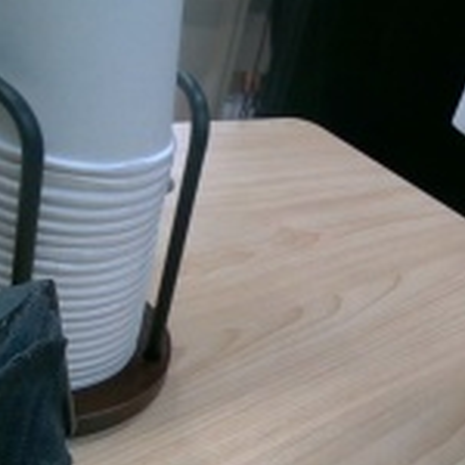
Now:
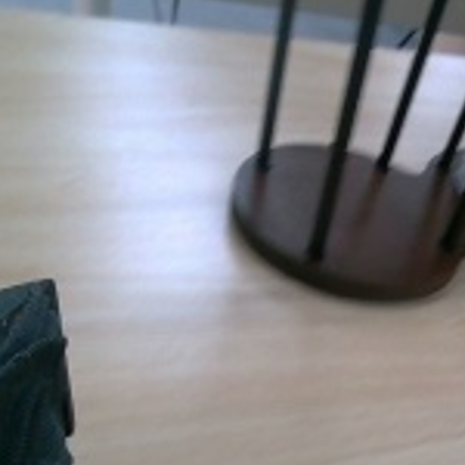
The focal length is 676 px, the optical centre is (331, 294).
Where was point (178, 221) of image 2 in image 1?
out of view
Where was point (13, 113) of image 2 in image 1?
out of view
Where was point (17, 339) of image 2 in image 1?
on the gripper
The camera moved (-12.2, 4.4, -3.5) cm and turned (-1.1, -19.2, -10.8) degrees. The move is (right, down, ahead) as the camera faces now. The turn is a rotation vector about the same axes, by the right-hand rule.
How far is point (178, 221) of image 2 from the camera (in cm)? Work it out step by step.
Same point in image 1: out of view, so can't triangulate
Estimated depth ≈ 28.2 cm
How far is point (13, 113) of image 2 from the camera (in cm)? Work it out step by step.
Same point in image 1: out of view, so can't triangulate
Estimated depth ≈ 31.3 cm
